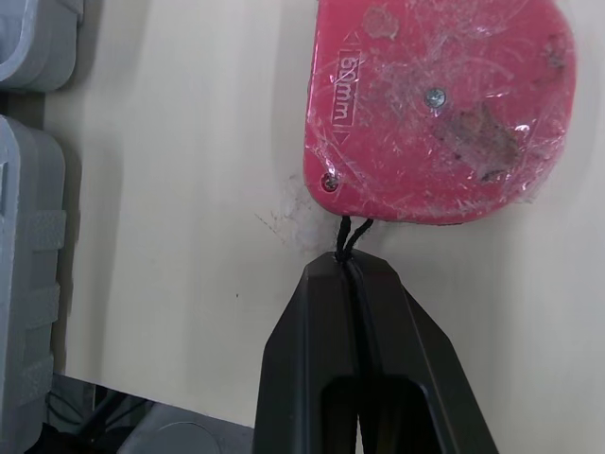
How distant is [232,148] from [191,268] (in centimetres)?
4.0

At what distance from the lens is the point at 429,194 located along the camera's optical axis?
3.21 inches

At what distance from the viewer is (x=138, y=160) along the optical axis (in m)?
0.121

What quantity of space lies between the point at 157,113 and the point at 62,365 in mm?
92

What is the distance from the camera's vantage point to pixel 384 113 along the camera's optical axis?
81mm

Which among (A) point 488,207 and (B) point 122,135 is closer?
(A) point 488,207

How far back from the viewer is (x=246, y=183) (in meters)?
0.113

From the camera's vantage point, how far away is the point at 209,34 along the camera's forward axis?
0.115 metres

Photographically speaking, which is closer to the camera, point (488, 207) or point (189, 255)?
point (488, 207)

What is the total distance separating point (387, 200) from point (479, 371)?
0.057 meters

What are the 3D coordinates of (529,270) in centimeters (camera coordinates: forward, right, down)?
(9.6, 5.9, 1.1)

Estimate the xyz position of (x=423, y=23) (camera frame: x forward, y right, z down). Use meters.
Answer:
(0.079, 0.026, -0.044)

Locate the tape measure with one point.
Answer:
(440, 104)

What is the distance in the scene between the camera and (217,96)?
0.115 m

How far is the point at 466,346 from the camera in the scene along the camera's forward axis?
0.331 ft

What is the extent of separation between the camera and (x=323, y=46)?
0.270 ft
